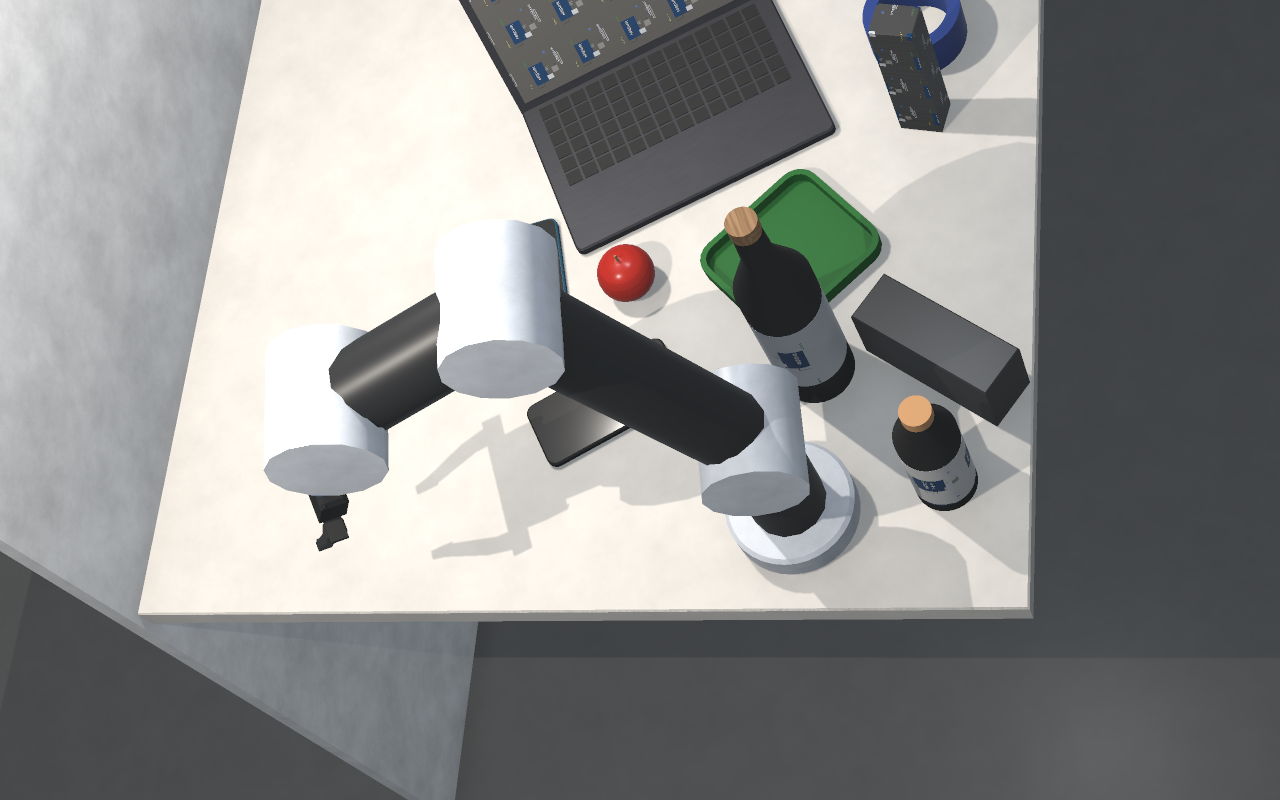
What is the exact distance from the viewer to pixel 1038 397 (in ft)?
9.553

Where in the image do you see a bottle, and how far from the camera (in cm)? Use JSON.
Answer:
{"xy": [934, 454], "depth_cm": 182.3}

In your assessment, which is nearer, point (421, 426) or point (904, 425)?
point (904, 425)

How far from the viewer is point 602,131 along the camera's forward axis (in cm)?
221.8

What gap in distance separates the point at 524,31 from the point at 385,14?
0.867 ft

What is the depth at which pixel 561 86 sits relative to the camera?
225.1 cm

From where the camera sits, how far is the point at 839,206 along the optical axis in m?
2.097

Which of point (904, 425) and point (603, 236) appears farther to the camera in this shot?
point (603, 236)

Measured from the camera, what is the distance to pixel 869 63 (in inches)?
85.24

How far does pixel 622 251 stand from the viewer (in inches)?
82.50

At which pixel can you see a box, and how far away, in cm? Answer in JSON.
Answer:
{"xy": [909, 66], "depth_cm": 200.2}

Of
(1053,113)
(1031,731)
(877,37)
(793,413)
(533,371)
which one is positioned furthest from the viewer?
(1053,113)

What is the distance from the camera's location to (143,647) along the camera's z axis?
125.55 inches

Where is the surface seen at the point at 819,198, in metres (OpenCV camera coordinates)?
(0.185, -0.208, 2.111)

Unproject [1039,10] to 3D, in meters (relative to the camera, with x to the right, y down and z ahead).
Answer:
(0.417, -0.406, 2.130)

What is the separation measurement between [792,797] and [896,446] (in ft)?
3.481

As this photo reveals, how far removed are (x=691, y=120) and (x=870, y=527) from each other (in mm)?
512

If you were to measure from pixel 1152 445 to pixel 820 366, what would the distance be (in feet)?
3.391

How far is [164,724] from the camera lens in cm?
312.0
